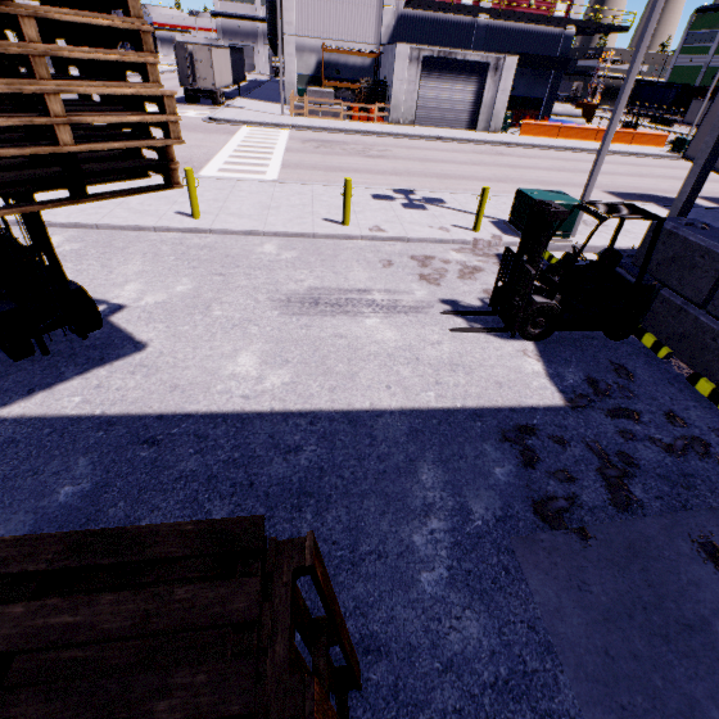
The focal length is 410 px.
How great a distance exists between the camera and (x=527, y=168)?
882 inches

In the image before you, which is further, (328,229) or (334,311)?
(328,229)

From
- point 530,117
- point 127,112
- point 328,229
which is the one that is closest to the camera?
point 127,112

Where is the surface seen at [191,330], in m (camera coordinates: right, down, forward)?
(-2.74, -0.47, 6.84)

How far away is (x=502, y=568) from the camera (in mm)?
3845

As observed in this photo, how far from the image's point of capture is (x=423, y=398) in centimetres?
581

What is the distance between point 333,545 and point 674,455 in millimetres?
4588

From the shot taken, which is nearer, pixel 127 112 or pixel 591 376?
pixel 127 112

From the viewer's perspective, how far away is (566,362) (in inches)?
269

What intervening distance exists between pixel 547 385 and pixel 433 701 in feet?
15.0

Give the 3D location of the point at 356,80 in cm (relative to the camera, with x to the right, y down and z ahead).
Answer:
(-23, -2453, 3683)

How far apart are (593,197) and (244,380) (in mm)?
18559

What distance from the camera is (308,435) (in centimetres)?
509

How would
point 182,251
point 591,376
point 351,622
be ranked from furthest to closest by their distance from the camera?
point 182,251, point 591,376, point 351,622

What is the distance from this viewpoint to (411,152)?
23817 mm

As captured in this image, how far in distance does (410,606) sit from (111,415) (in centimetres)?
415

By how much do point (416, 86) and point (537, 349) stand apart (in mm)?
30750

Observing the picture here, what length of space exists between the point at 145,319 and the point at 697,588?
7.98 m

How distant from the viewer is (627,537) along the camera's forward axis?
4.00 meters

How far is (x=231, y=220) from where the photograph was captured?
1102 cm

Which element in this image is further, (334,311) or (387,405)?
(334,311)

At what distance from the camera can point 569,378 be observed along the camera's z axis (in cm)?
647

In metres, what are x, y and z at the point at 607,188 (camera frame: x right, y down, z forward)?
(12.10, -8.32, 19.86)
